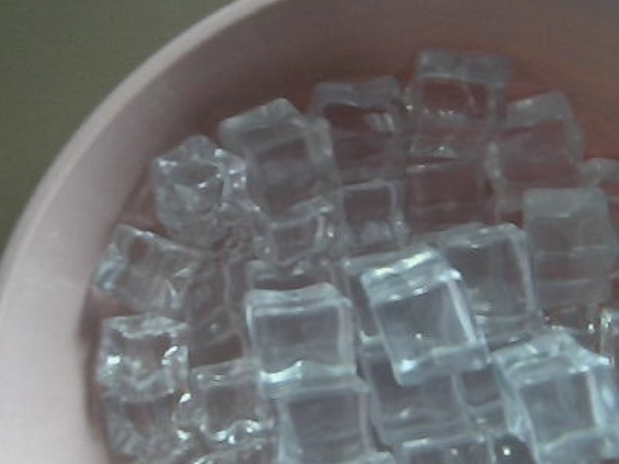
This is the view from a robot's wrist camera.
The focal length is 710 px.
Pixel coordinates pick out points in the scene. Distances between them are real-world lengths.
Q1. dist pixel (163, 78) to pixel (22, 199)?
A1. 0.114 metres

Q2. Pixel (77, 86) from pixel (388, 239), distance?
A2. 0.116 metres

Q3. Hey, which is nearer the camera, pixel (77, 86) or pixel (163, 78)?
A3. pixel (163, 78)

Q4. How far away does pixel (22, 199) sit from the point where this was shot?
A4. 0.229 metres

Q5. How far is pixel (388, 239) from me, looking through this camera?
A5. 0.187 metres

